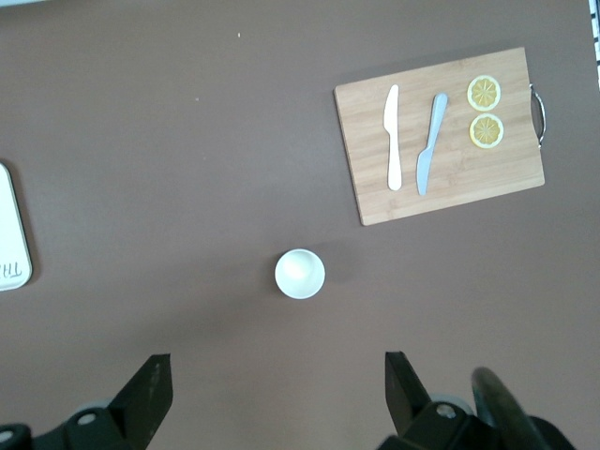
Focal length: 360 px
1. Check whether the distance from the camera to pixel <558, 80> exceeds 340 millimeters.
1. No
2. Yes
2. Yes
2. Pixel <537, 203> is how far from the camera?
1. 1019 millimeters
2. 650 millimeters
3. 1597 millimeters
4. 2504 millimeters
2. 650 millimeters
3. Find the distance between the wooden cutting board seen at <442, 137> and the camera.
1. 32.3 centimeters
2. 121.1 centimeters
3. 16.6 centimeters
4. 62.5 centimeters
4. 62.5 centimeters
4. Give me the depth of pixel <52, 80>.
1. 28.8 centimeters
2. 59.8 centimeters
2. 59.8 centimeters
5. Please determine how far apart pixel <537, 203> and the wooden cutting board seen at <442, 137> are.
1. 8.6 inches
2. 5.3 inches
1. 8.6 inches
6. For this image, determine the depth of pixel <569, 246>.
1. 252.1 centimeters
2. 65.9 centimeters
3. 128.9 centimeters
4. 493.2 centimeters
2. 65.9 centimeters
